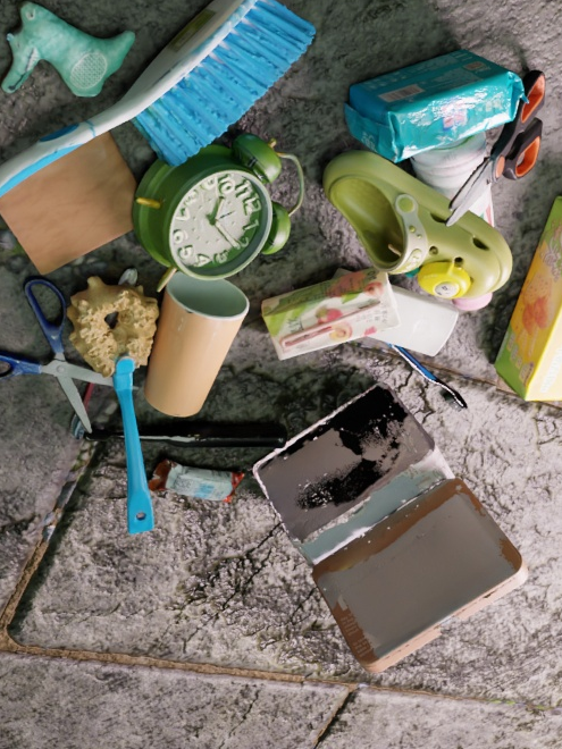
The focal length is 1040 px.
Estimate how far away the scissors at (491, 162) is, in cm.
89.2
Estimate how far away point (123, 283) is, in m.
0.968
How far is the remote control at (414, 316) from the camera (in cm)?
102.7
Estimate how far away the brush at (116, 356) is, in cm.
95.2
